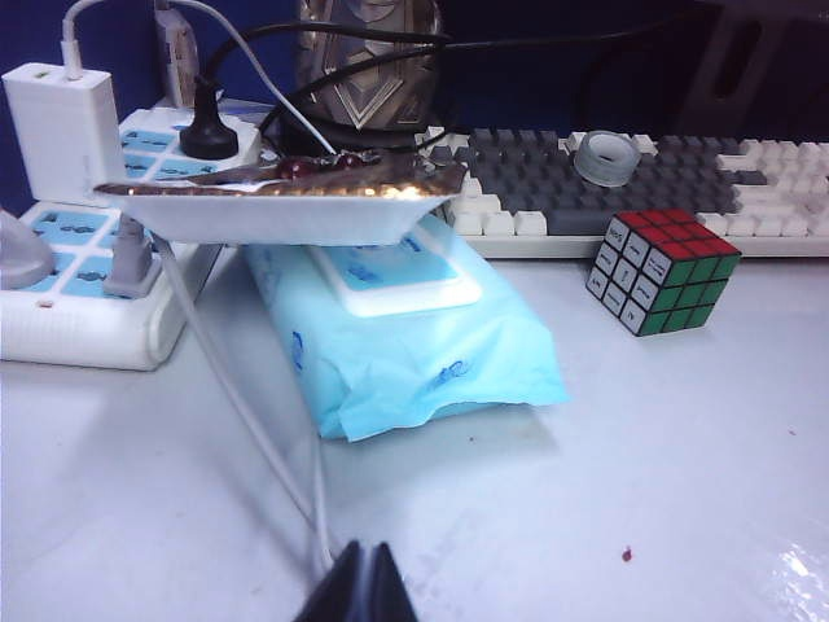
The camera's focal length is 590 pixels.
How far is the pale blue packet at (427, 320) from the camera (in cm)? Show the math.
Actual size ≈ 11.7 cm
Opposite edges: (283, 347), (525, 302)
Size in the image = √((525 - 283)² + (347 - 302)²) = 246 px
Depth = focal length · actual size / size in the image = 590 · 11.7 / 246 = 28.1 cm
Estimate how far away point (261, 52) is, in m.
0.571
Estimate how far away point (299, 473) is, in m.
0.249
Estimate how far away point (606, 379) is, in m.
0.323
